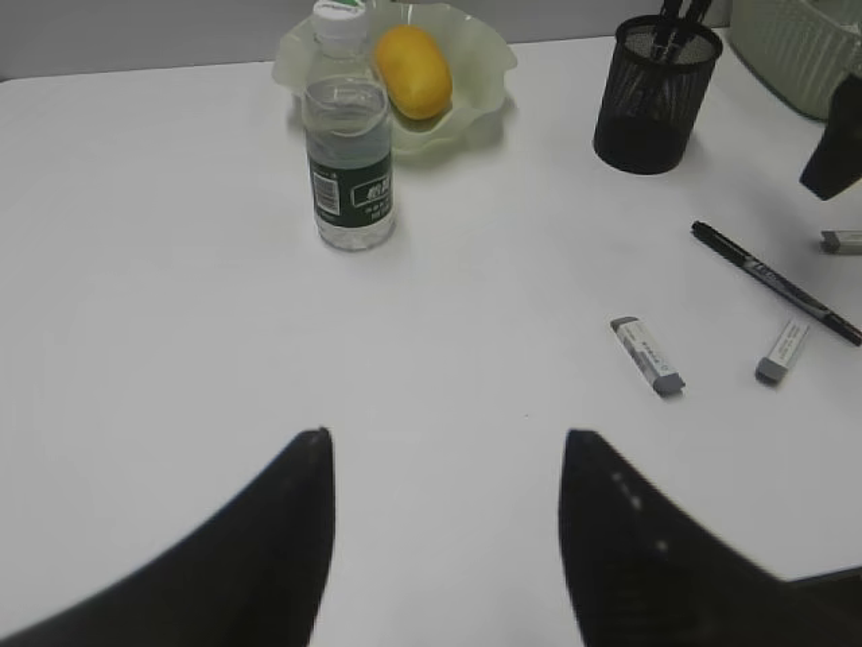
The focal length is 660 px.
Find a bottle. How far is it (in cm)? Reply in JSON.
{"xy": [345, 101], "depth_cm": 40.8}
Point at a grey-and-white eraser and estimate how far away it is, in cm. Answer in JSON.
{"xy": [776, 364], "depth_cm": 41.8}
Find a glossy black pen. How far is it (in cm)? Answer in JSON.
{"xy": [719, 243], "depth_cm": 49.6}
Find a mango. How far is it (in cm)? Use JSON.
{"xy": [408, 57], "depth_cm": 58.3}
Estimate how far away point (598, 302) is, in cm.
46.2
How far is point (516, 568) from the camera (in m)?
0.338
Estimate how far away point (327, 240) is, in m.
0.485
